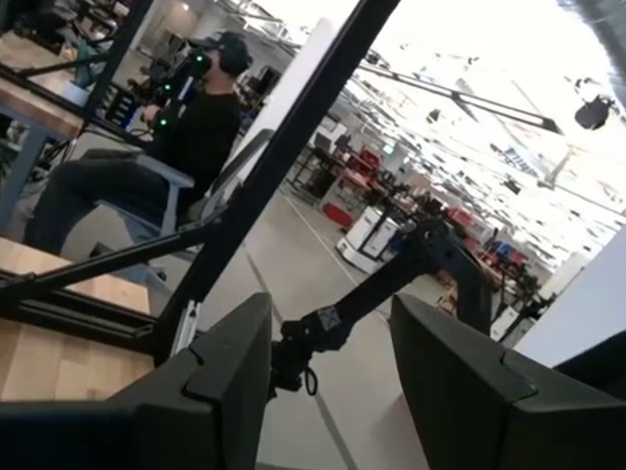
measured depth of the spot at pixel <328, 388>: 2.56 m
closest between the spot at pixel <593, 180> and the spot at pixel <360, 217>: the spot at pixel <593, 180>
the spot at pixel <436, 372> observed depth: 0.08 m
